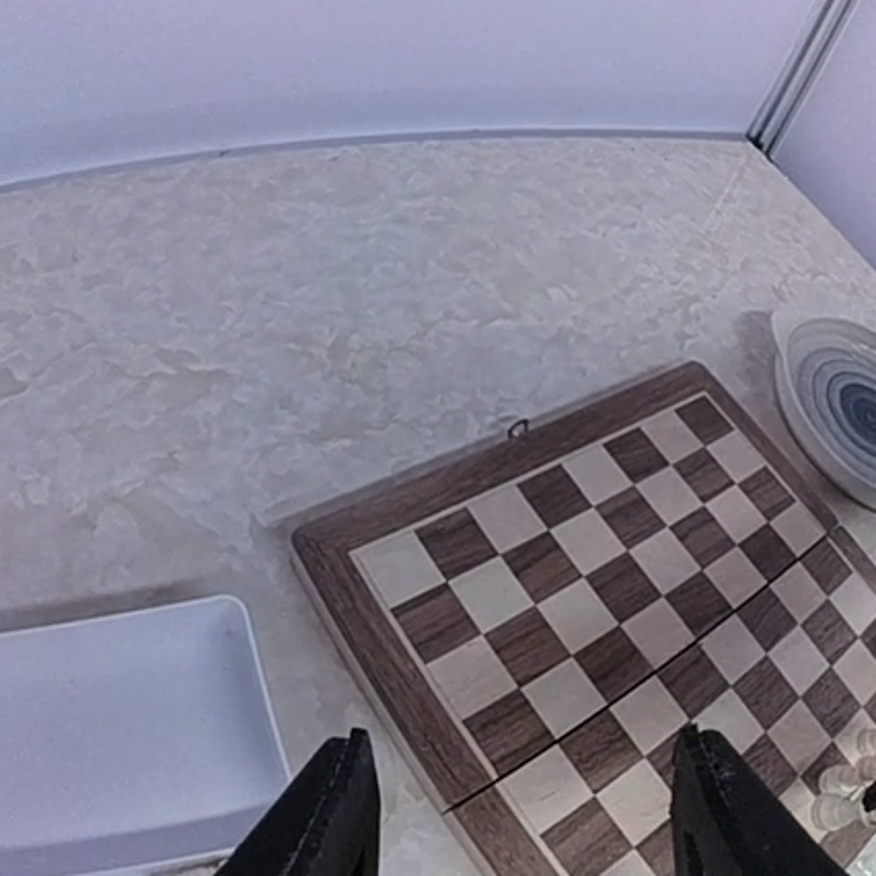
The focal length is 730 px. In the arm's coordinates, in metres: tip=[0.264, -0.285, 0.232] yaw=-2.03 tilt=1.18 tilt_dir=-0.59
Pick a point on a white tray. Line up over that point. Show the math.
White tray: pixel (103, 747)
Where the gripper would land: (363, 866)
Gap right in the image ≈ -0.117 m
Gap up in the image ≈ 0.034 m
Image right, in the arm's axes = (cos(yaw), sin(yaw)) = (cos(-2.03), sin(-2.03)) = (-0.443, -0.896)
Image up, in the arm's axes = (-sin(yaw), cos(yaw)) = (0.896, -0.443)
Move = gap right × image right + gap up × image up = -0.117 × (-0.443, -0.896) + 0.034 × (0.896, -0.443) = (0.082, 0.090) m
New position = tip + move = (0.264, -0.285) + (0.082, 0.090) = (0.346, -0.195) m
Distance to move = √(0.082² + 0.090²) = 0.122 m
Lined up to begin with (within 0.02 m)? 0.122 ≥ 0.02, so no
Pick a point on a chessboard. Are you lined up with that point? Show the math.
Chessboard: pixel (619, 576)
Where the gripper would land: (363, 866)
Gap right in the image ≈ 0.112 m
Gap up in the image ≈ 0.143 m
Image right, in the arm's axes = (cos(yaw), sin(yaw)) = (cos(-2.03), sin(-2.03)) = (-0.443, -0.896)
Image up, in the arm's axes = (-sin(yaw), cos(yaw)) = (0.896, -0.443)
Move = gap right × image right + gap up × image up = 0.112 × (-0.443, -0.896) + 0.143 × (0.896, -0.443) = (0.079, -0.164) m
New position = tip + move = (0.264, -0.285) + (0.079, -0.164) = (0.343, -0.449) m
Distance to move = √(0.079² + (-0.164)²) = 0.182 m
Lined up (within 0.02 m)? 0.182 ≥ 0.02, so no
